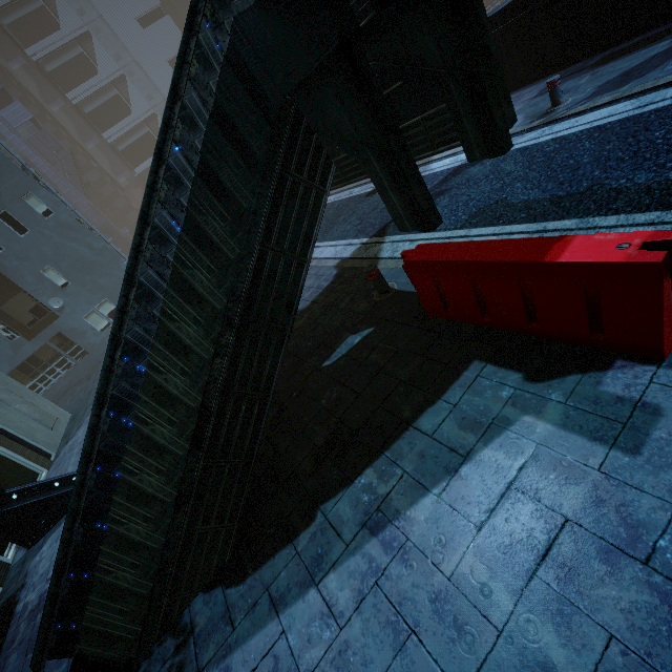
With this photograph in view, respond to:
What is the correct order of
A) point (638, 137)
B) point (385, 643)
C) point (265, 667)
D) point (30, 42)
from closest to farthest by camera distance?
point (385, 643), point (265, 667), point (638, 137), point (30, 42)

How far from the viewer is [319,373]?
5258 millimetres

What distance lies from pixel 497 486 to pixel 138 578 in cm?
352

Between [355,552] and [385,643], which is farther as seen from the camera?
[355,552]

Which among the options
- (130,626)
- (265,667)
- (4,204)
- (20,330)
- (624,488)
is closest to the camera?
(624,488)

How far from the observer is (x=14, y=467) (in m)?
8.98

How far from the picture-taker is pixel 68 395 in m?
16.6

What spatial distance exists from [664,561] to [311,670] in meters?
2.46

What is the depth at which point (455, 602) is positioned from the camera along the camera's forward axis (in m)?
2.31

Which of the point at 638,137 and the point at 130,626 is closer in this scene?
the point at 130,626

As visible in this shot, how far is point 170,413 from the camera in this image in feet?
10.4

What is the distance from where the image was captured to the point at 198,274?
10.1 ft

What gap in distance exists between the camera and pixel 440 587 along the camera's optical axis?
2.41 metres

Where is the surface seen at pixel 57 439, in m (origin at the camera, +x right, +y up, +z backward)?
(-9.33, -3.46, -11.24)

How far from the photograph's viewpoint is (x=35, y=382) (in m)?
19.8

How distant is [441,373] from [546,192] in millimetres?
3710

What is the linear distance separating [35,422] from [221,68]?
43.3ft

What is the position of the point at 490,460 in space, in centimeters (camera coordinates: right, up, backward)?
(131, -105, -284)

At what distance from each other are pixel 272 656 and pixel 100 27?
75.9m

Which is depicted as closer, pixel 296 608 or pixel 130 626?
pixel 296 608

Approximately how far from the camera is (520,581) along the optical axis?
2.19m

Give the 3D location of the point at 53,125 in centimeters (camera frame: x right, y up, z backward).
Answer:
(-5029, 3742, -5972)

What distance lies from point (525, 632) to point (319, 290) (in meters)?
6.48
